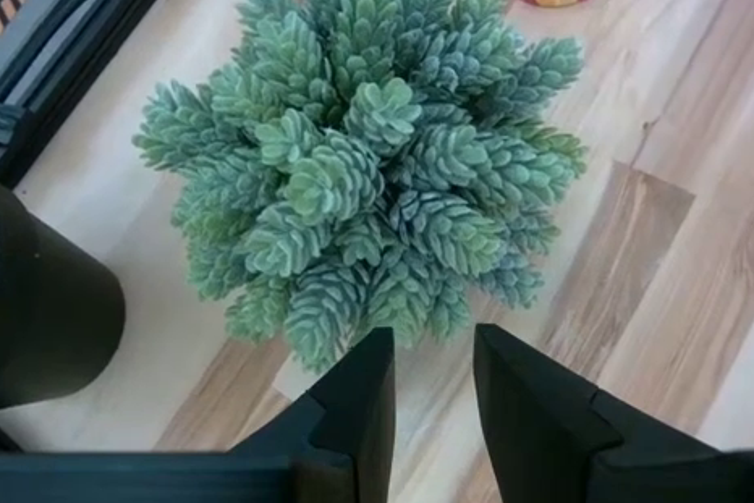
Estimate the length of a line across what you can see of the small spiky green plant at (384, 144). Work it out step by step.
Actual span ≈ 13.9 cm
Edges: (179, 227), (580, 67)
Span in the image = √((580 - 179)² + (227 - 67)²) = 432 px
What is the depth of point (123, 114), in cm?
33.7
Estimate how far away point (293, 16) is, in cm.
14.6
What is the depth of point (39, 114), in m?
0.332
